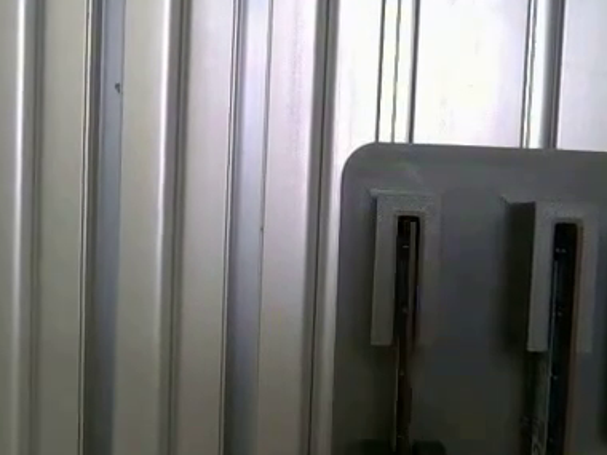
- At which pixel can you see a ribbed metal table, and how far away, in millimeters?
- 88,197, 179 millimeters
